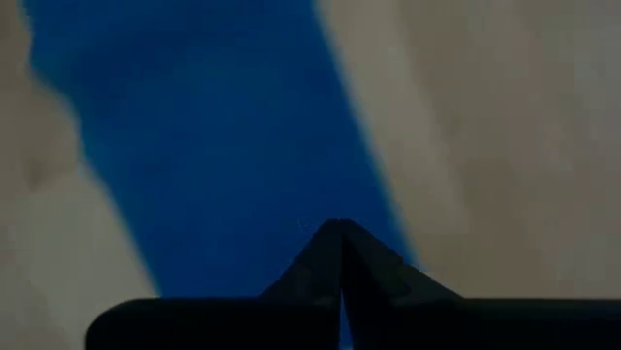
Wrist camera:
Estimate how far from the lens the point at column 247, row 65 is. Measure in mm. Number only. 117
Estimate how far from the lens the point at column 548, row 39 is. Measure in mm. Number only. 111
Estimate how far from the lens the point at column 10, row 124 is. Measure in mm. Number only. 123
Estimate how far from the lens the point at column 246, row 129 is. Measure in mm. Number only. 119
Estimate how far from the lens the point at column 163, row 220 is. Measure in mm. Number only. 124
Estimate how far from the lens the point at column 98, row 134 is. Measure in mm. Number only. 122
